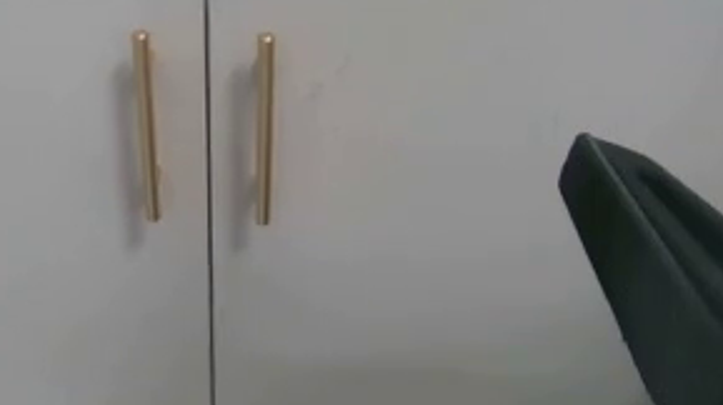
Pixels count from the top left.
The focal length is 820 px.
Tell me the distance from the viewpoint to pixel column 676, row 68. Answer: 60.4 centimetres.
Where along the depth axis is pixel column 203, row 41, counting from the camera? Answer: 54.6 centimetres.
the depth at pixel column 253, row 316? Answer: 69.9 centimetres.
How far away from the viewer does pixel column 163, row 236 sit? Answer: 64.0 centimetres.
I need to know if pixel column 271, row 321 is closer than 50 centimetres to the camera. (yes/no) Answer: No.
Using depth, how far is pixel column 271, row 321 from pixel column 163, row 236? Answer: 12.7 centimetres.
